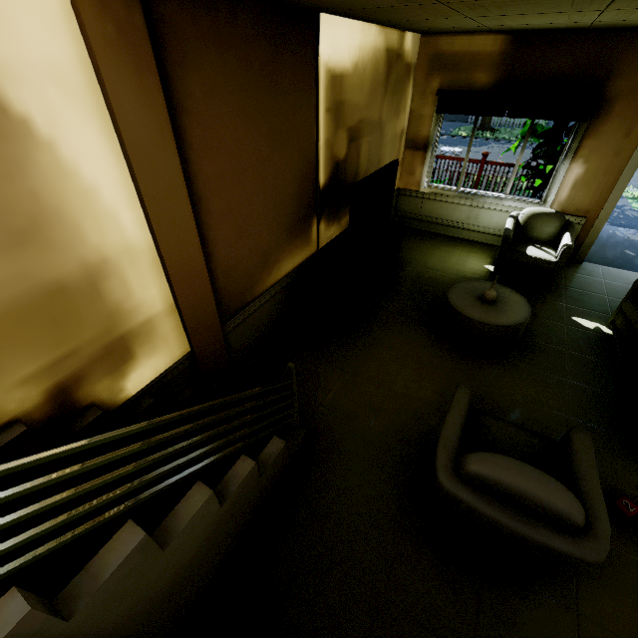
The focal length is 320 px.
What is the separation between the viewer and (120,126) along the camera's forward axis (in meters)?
1.56

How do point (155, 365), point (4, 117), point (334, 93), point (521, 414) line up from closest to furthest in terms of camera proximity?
point (4, 117) < point (155, 365) < point (521, 414) < point (334, 93)

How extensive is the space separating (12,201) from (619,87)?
6.03m

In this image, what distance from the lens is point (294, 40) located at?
2.45m

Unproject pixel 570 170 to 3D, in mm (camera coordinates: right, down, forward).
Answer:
(3569, -2099, 4523)

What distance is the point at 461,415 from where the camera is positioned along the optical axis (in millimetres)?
2082

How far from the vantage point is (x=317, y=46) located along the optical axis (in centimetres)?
271

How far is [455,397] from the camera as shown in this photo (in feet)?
7.27

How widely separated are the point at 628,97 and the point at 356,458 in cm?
533

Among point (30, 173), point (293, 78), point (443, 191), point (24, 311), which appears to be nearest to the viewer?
point (30, 173)

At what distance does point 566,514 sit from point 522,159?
51.0 feet

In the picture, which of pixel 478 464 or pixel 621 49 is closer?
pixel 478 464

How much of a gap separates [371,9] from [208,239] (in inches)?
85.5

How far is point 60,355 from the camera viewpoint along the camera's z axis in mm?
1699

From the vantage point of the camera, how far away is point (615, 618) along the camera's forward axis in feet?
5.99

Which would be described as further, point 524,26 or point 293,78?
point 524,26

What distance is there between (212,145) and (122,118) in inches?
25.1

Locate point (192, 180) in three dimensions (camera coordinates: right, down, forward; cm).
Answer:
(-82, -89, 207)

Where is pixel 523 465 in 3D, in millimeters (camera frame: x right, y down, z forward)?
(1044, 744, 1626)

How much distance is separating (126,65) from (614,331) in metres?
4.96

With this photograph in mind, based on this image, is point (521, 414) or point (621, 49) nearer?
point (521, 414)

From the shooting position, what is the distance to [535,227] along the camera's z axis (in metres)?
4.51

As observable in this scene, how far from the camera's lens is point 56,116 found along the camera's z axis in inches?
54.2
